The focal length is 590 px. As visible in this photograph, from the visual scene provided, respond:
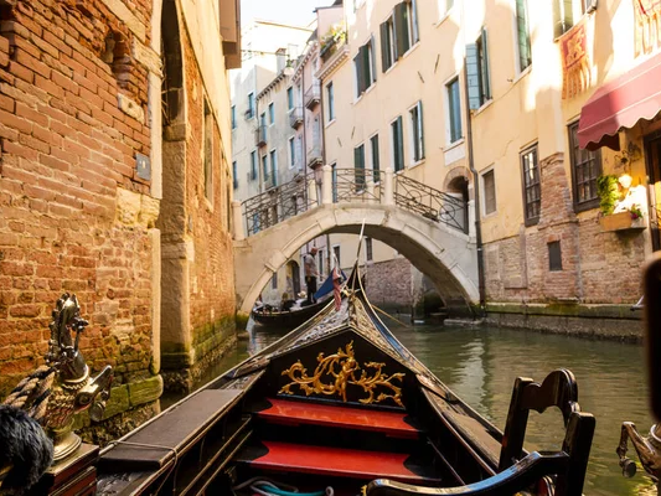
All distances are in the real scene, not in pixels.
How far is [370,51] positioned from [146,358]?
36.6 ft

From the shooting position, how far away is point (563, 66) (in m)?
6.89

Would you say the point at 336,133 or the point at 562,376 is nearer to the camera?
the point at 562,376

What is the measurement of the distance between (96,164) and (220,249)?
13.5 feet

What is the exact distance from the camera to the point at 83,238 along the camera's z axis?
2.48 m

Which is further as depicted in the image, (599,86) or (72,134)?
(599,86)

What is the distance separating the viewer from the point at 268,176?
20922mm

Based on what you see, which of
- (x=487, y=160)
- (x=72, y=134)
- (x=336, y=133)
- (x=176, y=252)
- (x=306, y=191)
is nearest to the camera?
(x=72, y=134)

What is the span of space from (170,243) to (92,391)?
314 centimetres

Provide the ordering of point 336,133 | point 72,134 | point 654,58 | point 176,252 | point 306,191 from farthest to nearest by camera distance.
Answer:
point 336,133, point 306,191, point 654,58, point 176,252, point 72,134

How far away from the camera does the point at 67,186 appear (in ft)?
7.73

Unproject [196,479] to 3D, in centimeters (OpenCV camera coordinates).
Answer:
(-36, 62, 158)

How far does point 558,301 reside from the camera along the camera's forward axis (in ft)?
23.0

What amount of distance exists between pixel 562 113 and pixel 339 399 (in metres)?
5.83

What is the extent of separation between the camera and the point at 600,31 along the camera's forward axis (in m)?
6.09

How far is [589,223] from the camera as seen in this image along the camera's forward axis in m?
6.49

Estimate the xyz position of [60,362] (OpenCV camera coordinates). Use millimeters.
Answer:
(-482, 204, 1047)

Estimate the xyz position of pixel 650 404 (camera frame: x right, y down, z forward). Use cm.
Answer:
(26, 13, 49)

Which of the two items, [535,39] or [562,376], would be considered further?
[535,39]

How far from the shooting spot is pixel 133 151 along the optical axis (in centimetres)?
296

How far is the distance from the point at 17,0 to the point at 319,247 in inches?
600

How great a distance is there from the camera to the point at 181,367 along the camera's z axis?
4141 mm

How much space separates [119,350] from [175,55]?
238 cm
